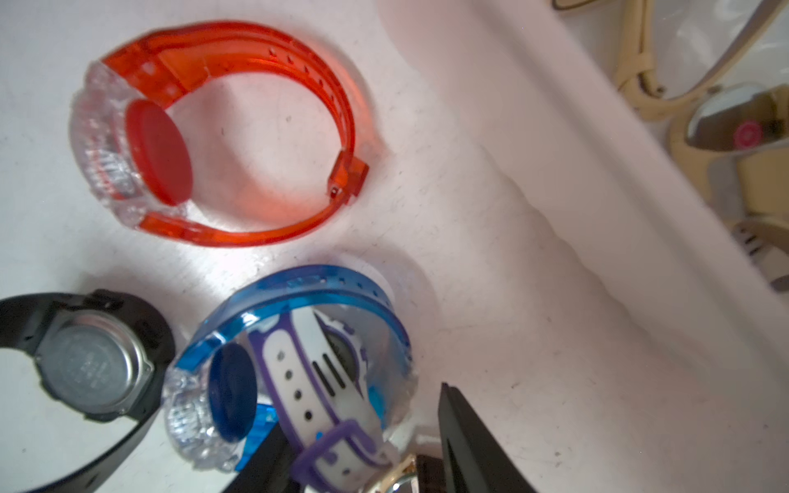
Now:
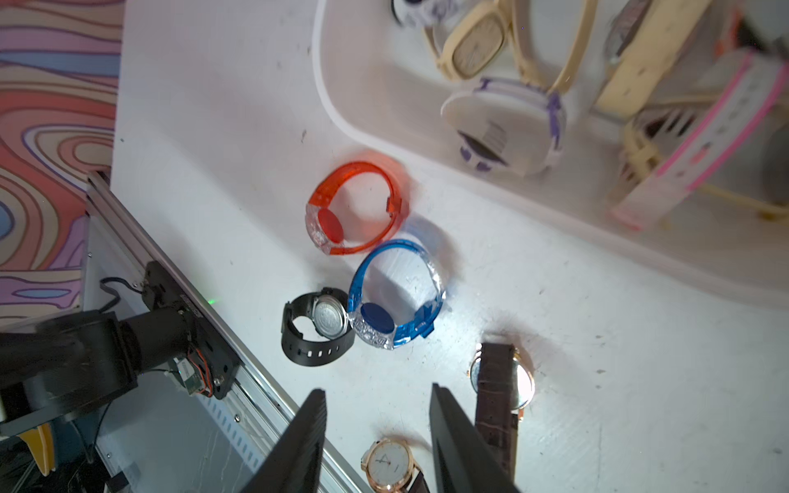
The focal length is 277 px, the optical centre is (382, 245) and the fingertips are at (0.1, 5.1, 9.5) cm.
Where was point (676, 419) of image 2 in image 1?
out of view
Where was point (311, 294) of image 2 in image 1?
[51, 298]
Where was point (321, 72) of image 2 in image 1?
out of view
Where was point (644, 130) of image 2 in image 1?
[745, 239]
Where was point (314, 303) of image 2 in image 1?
[53, 323]
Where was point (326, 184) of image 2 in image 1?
[176, 42]
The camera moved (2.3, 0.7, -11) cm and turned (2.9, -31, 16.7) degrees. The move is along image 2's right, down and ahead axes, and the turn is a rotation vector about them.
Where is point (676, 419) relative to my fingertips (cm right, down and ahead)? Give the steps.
In image 1: out of view, so can't triangulate
Depth by eye ~ 15.5 cm
Right of the camera ~ 16.5 cm
Down from the camera ~ 9.1 cm
From the fingertips = (right, down, depth) - fingertips = (16.5, 9.1, 15.5) - (0.1, 5.1, 9.5) = (16.4, 4.0, 6.0) cm
Would the fingertips close on that exact spot? no
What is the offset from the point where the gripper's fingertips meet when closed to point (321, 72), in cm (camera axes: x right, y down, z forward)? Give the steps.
In image 1: out of view, so can't triangulate
Depth by eye ~ 16.5 cm
Right of the camera ~ -3.7 cm
Down from the camera ~ -9.6 cm
From the fingertips = (right, down, depth) - fingertips = (-3.7, -9.6, 16.5) - (0.1, 5.1, 9.5) = (-3.8, -14.7, 7.0) cm
Would the fingertips close on that exact spot? no
